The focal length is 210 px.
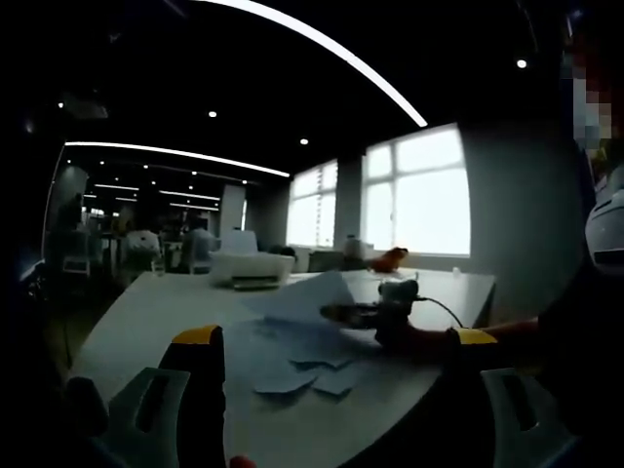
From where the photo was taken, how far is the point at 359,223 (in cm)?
328.3

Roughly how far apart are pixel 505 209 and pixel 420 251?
48.48 inches

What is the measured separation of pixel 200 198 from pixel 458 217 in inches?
247.45

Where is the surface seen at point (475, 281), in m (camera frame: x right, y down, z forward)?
(1.047, 0.337, 1.178)

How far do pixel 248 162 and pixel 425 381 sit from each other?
14.840ft

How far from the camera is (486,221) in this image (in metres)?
1.794

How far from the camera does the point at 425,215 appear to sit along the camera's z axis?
8.018 feet

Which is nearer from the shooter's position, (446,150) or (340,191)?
(446,150)

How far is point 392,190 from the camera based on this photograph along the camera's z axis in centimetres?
286.6

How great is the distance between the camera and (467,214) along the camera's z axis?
1994 mm

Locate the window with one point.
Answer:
(421, 210)

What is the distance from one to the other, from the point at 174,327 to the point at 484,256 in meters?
2.534

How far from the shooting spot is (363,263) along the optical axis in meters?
2.635

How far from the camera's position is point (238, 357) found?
0.980 feet

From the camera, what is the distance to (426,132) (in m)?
2.404

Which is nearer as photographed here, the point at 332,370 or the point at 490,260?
the point at 332,370

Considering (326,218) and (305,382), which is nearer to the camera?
(305,382)

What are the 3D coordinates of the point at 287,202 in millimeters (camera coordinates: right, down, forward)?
(-1081, -818, 5159)
